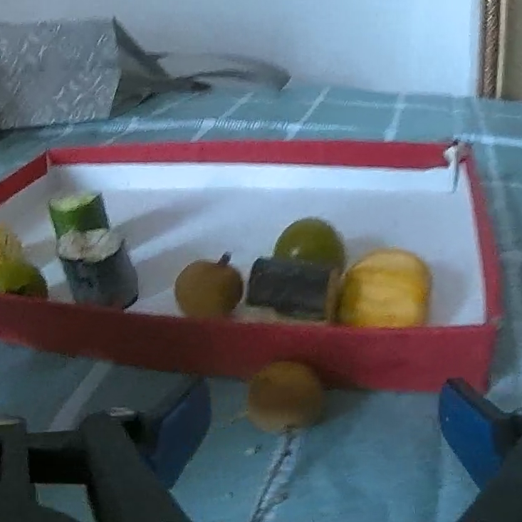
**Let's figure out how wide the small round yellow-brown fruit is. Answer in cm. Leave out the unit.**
3

